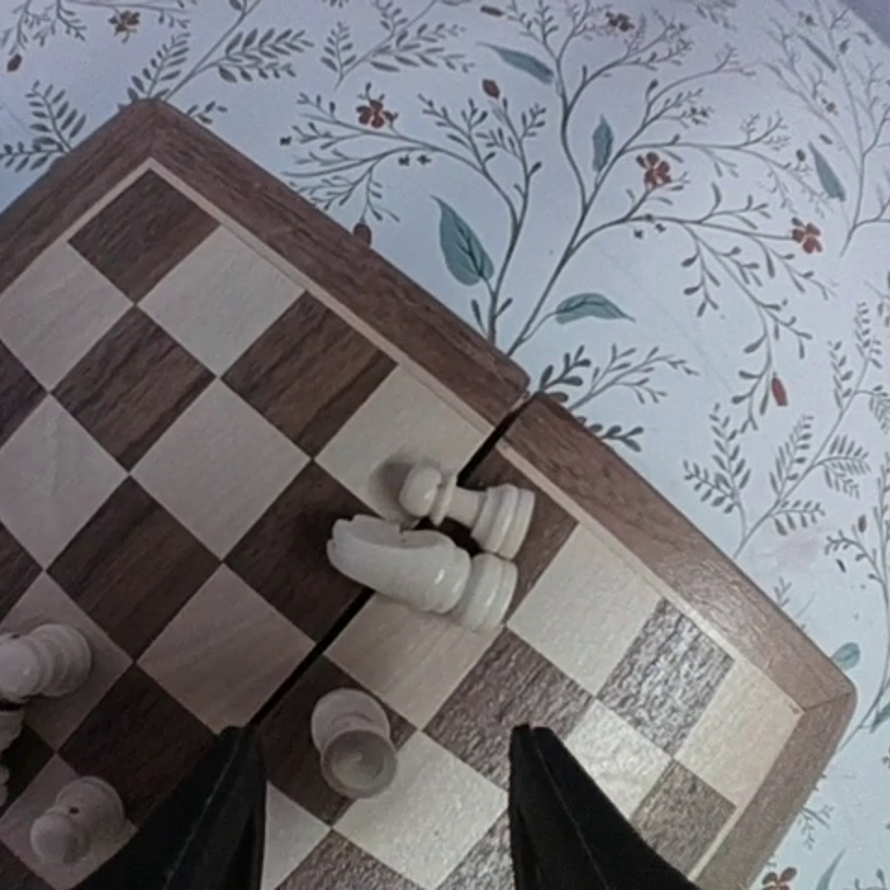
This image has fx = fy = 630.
Going 0.03 metres along the direction the fingers point: short of the board at (x=121, y=421) still?
yes
What's the horizontal offset of the pale pawn at (x=13, y=668) from the tool tip in this view in meters?
Roughly 0.071 metres to the left.
Is the pale pawn at (x=13, y=668) beyond where the jaws end up after a 0.02 metres advance along their pointing direction?
no
Up or down relative to the camera picture to get the arm pointing at the board at (x=121, y=421)?
Shift up.
Does the end effector have to travel left to line up with the board at (x=121, y=421)?
yes
